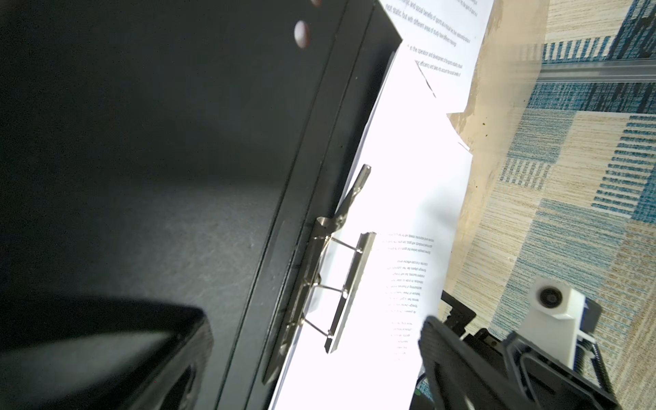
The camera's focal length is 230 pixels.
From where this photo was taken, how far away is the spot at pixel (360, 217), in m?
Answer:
0.142 m
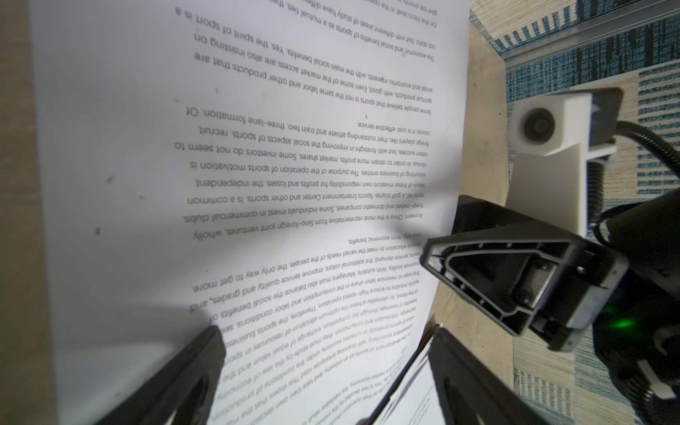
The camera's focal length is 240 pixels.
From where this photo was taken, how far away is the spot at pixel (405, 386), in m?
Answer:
0.180 m
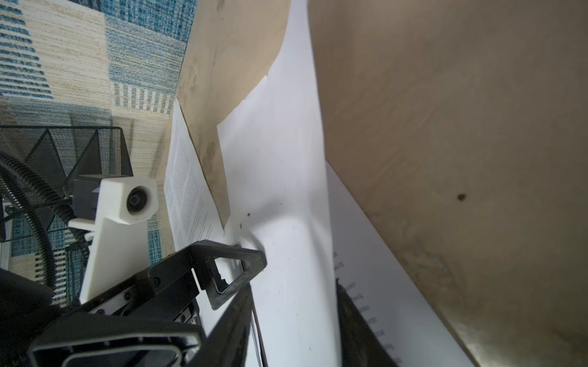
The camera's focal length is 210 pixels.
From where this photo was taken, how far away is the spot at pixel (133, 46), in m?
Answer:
0.349 m
